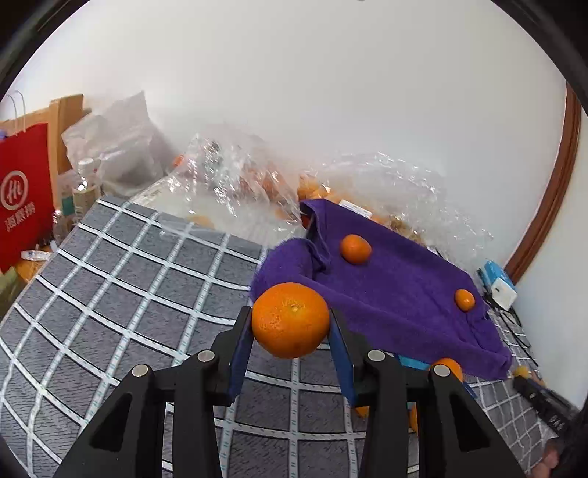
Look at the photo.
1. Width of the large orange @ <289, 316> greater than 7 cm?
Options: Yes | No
No
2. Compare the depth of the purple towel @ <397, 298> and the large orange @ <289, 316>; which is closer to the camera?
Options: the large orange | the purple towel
the large orange
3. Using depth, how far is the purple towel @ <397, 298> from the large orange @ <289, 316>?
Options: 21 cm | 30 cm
21 cm
